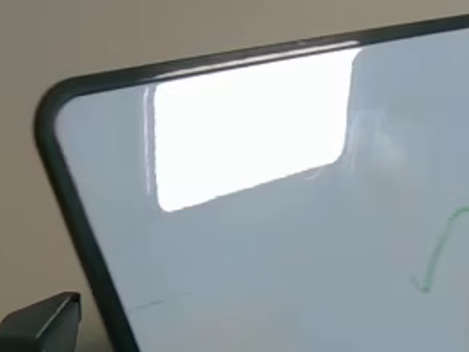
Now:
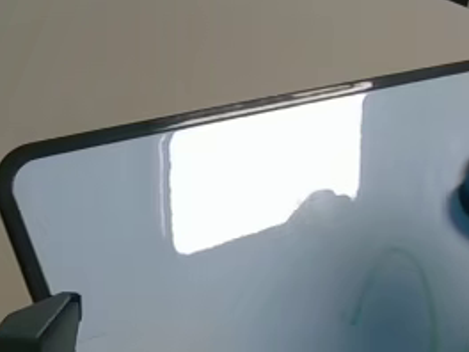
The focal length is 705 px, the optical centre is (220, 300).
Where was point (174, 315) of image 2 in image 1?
[237, 281]
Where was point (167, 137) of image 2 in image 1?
[224, 77]
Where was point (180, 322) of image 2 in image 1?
[243, 289]
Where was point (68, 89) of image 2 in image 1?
[66, 41]
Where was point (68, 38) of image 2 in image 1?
out of view
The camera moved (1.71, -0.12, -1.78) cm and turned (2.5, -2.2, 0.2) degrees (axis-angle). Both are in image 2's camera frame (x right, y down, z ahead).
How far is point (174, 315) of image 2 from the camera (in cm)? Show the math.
Same point in image 1: (237, 281)
Lens distortion: small
With the camera's turn undone = (237, 281) rotated by (-2.5, 2.2, -0.2) degrees = (264, 312)
Shift in x = 264 - 174 = 90 px
Pixels from centre = 264 - 220 = 44 px
Depth = (focal length * move right - pixels from centre * move ahead) / shift = (705 * 1.71 - 44 * (-1.78)) / 90 = (1205.55 - (-78.32)) / 90 = 1283.87 / 90 = 14.3 cm
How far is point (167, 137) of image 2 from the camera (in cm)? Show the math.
Same point in image 1: (224, 77)
Lens distortion: small
With the camera's turn undone = (224, 77) rotated by (-2.5, 2.2, -0.2) degrees = (250, 110)
Shift in x = 250 - 167 = 83 px
Pixels from centre = 250 - 220 = 30 px
Depth = (focal length * move right - pixels from centre * move ahead) / shift = (705 * 1.71 - 30 * (-1.78)) / 83 = (1205.55 - (-53.4)) / 83 = 1258.95 / 83 = 15.2 cm
